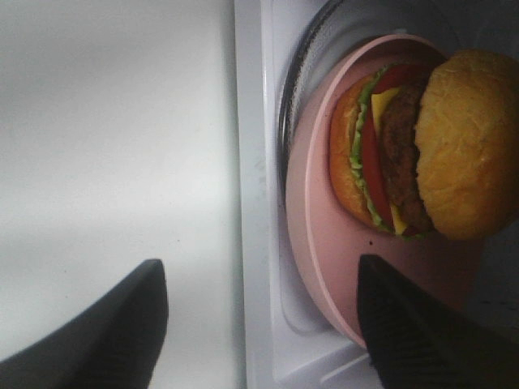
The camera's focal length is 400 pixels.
**Question:** Which way is the burger located at (x=424, y=134) from the gripper, left or right?
**Answer:** right

**Question:** How far must the end effector move forward until its tips are level with the burger located at (x=424, y=134) (millimeters)?
**Answer:** around 95mm

**Question:** Vertical offset of the burger located at (x=424, y=134) w.r.t. gripper axis, end-effector frame. (in millimeters)
**Answer:** 28mm up

